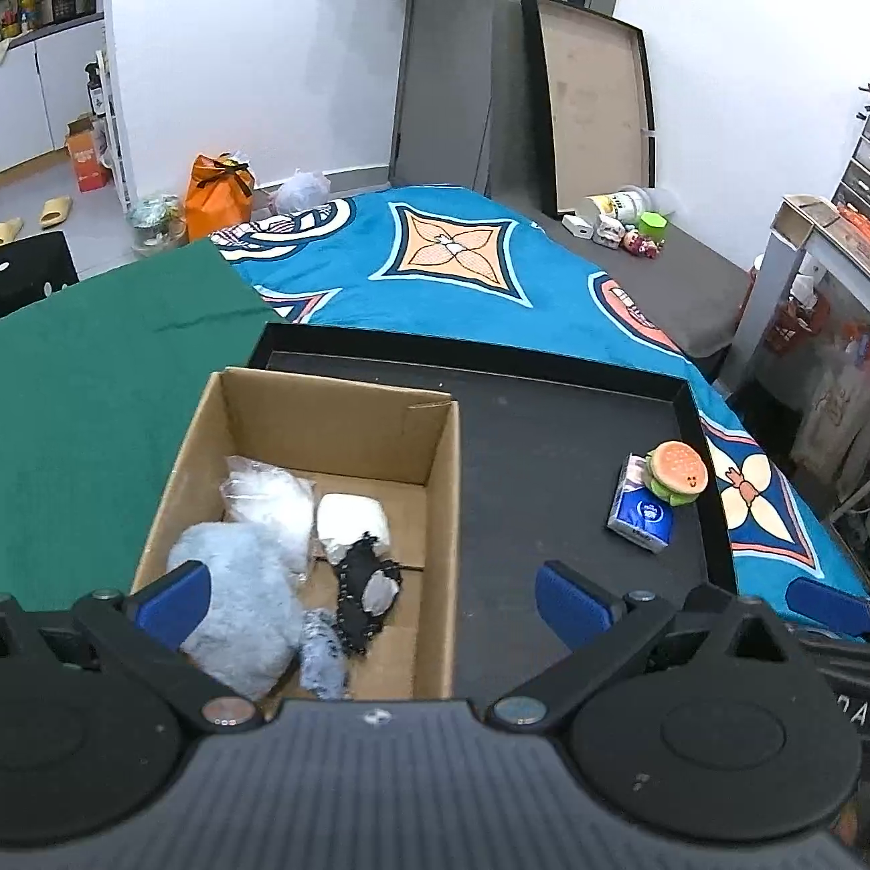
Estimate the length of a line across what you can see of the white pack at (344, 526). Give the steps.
Real size ≈ 4.7 cm
Endpoints: (317, 531), (387, 520)
Size in pixels = sqrt((387 - 317)^2 + (531 - 520)^2) = 71 px
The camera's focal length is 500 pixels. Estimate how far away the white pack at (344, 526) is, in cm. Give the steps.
Distance = focal length * real size / size in pixels = 500 * 4.7 / 71 = 33.1 cm
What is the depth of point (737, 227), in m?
0.732
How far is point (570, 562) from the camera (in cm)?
35.5
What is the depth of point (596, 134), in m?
0.747
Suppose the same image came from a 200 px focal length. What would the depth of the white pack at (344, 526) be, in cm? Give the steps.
Distance = focal length * real size / size in pixels = 200 * 4.7 / 71 = 13.2 cm
